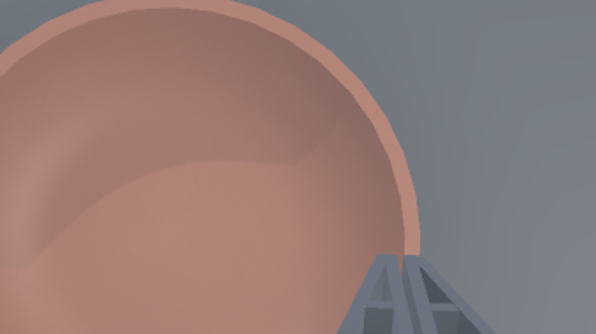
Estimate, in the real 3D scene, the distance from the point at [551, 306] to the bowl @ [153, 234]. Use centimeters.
About 9 cm apart.
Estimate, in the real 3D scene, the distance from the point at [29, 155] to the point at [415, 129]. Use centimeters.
About 8 cm apart.
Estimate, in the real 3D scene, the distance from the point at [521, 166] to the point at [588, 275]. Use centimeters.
About 3 cm apart.
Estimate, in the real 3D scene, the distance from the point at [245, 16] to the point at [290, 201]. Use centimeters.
About 4 cm apart.
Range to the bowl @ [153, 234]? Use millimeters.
That's 177 mm.
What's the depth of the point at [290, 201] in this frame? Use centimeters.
Roughly 18 cm from the viewpoint.
